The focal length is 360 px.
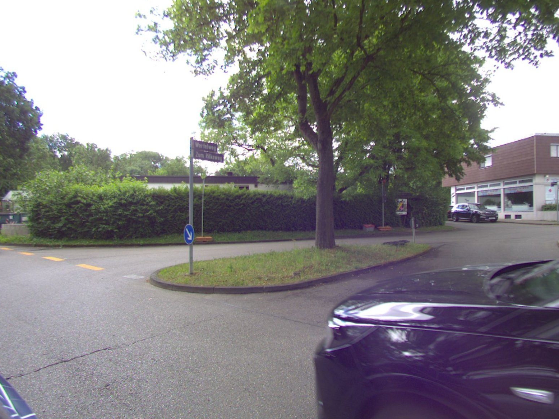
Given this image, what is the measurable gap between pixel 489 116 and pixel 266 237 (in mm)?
11710

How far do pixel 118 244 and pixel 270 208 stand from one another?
7.85 metres

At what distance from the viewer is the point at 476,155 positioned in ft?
83.7

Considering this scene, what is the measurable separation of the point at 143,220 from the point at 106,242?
1.93m

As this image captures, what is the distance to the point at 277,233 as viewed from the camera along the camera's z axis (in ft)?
65.6

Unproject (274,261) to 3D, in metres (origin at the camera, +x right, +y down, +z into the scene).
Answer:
(-0.14, 1.26, 8.99)

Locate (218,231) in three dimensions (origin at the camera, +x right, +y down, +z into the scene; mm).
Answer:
(-3256, 1151, 18994)

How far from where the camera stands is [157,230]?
17511mm

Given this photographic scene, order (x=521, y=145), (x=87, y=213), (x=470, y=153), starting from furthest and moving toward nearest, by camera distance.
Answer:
1. (x=521, y=145)
2. (x=470, y=153)
3. (x=87, y=213)

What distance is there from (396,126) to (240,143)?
48.5 feet

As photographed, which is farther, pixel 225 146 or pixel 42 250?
pixel 225 146

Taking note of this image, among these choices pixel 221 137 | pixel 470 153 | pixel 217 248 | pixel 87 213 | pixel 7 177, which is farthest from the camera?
pixel 7 177

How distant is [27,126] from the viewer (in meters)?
39.8

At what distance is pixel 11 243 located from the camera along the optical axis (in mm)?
17350

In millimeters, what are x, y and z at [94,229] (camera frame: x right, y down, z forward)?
(-8740, 930, 17033)

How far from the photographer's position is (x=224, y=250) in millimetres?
14235

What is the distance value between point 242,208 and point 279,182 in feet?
17.7

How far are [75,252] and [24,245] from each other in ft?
14.5

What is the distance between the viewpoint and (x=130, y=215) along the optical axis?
17053mm

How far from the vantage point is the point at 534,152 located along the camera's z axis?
2969cm

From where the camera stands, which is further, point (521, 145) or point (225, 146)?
point (521, 145)

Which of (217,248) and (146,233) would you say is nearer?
(217,248)

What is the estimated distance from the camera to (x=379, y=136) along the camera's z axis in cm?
1561
